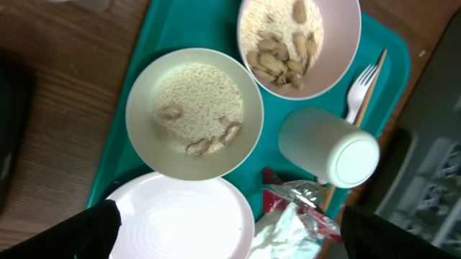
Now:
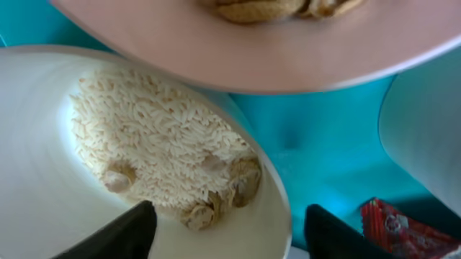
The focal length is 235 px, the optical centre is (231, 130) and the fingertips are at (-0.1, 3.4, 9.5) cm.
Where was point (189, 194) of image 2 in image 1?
[202, 133]
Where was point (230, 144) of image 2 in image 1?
[234, 114]
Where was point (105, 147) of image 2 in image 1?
[175, 95]
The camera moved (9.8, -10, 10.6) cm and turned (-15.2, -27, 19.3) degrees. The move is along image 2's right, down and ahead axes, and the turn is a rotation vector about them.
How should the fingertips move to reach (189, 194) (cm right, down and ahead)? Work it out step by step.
Match in image 1: (202, 133)
Lens distortion: small
Corrected for the turn = (202, 133) rotated by (15.2, 27, -19.3) degrees = (307, 58)
Shift in y = 58 − 194 = -136 px
Pixels from centre = 58 − 130 = -72 px
Depth = (focal length × move down − pixels from centre × move ahead) ÷ shift = (235 × (-10) − (-72) × 10.6) ÷ (-136) = (-2350 − (-763.2)) ÷ (-136) = -1586.8 ÷ (-136) = 11.7 cm
Right of the camera = (x − centre x) × depth ÷ focal length = (189 − 231) × 11.7 ÷ 235 = -2.1 cm
Down from the camera = (y − centre y) × depth ÷ focal length = (194 − 130) × 11.7 ÷ 235 = 3.2 cm
From the fingertips = (right, down, depth) − fingertips = (-2.1, 3.2, 11.7) − (-0.1, 3.4, 9.5) = (-2.0, -0.2, 2.2) cm
Between the fingers? no
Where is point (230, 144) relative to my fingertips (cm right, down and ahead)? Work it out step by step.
Match in image 1: (234, 114)
Lens distortion: small
Corrected for the turn = (234, 114) rotated by (15.2, 27, -19.3) degrees = (338, 21)
Shift in y = 21 − 144 = -123 px
Pixels from centre = 21 − 130 = -109 px
Depth = (focal length × move down − pixels from centre × move ahead) ÷ shift = (235 × (-10) − (-109) × 10.6) ÷ (-123) = (-2350 − (-1155.4)) ÷ (-123) = -1194.6 ÷ (-123) = 9.7 cm
Right of the camera = (x − centre x) × depth ÷ focal length = (230 − 231) × 9.7 ÷ 235 = 0.0 cm
Down from the camera = (y − centre y) × depth ÷ focal length = (144 − 130) × 9.7 ÷ 235 = 0.6 cm
From the fingertips = (right, down, depth) − fingertips = (0.0, 0.6, 9.7) − (-0.1, 3.4, 9.5) = (0.1, -2.8, 0.2) cm
Between the fingers? no
